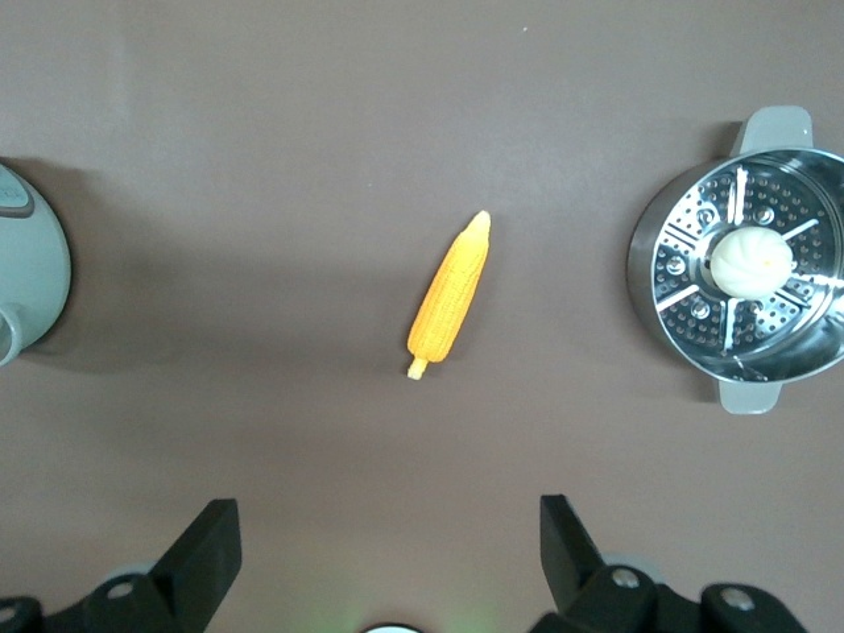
> How far apart sideways are the gripper tips and the corn, and in what direction?
4.3 centimeters to the right or so.
> To center the gripper's aim on the corn, which vertical direction in the camera picture?
Up, toward the corn.
> What's the z-distance of the corn from the camera?
About 56.9 centimeters from the camera.
